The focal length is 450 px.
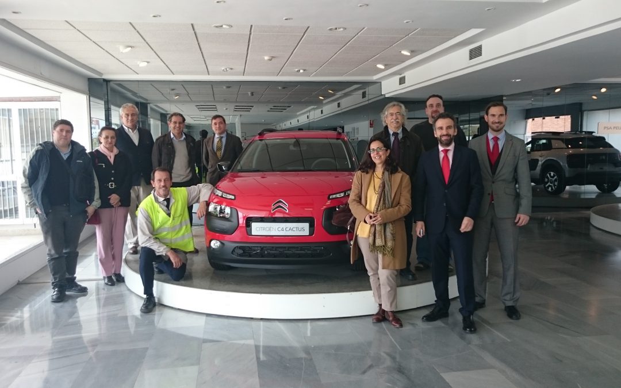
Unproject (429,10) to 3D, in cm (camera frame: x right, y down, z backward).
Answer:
(128, -197, -485)

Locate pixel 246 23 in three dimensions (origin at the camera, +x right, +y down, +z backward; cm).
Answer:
(-74, -199, -529)

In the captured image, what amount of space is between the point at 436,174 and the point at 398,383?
1397mm

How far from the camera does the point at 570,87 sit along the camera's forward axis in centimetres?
1030

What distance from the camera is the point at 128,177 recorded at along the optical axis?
4.24 m

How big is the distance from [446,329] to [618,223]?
16.7ft

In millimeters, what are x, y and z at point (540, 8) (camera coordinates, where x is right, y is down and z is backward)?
(2567, -2064, -5039)

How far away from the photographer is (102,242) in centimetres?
414

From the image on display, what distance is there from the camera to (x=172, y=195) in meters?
3.64

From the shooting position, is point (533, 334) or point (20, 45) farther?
point (20, 45)

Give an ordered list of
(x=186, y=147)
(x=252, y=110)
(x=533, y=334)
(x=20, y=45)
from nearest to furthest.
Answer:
(x=533, y=334) → (x=186, y=147) → (x=20, y=45) → (x=252, y=110)

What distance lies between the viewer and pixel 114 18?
4969 millimetres

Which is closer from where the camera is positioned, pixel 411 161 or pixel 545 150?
pixel 411 161

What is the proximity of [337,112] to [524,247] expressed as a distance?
19.9 ft

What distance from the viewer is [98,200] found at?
159 inches

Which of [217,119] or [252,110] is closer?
[217,119]

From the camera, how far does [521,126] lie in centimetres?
1077

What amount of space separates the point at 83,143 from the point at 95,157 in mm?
5406

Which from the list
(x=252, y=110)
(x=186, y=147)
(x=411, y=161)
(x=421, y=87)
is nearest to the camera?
(x=411, y=161)

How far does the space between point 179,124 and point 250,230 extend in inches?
73.6

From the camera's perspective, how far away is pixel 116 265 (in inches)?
170

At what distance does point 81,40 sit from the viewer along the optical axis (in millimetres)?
6297

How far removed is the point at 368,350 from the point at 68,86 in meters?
7.72
